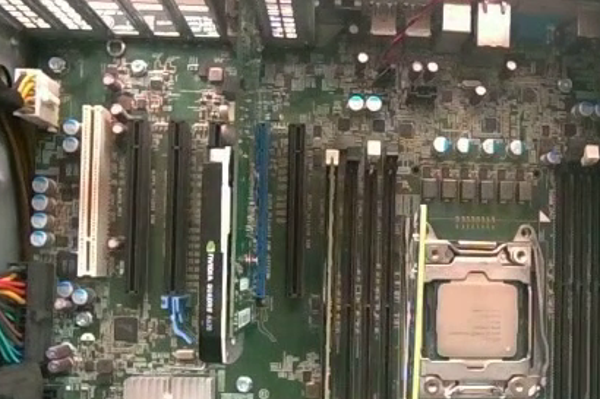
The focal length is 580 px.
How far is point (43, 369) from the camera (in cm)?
28.9
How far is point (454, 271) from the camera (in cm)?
30.5
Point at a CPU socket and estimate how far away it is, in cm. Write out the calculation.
Pixel: (479, 298)
Endpoints: (423, 319), (533, 320)
Apparent size = √((533 − 423)² + (320 − 319)²) = 110 px
Actual size ≈ 5.9 cm
Distance from the camera = focal length × actual size / apparent size = 580 × 5.9 / 110 = 31.1 cm
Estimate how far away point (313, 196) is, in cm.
30.7
